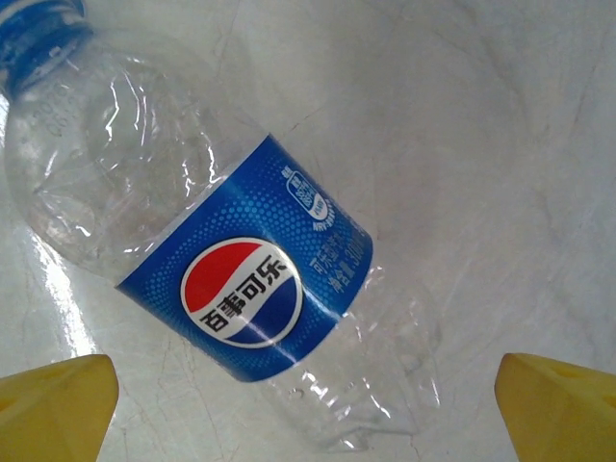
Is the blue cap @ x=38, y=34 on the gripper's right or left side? left
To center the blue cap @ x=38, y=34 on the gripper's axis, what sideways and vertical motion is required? left by 7.1 cm, up by 7.6 cm
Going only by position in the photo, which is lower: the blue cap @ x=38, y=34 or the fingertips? the fingertips
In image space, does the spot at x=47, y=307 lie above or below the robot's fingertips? above
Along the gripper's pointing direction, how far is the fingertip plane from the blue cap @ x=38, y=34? roughly 4.5 cm
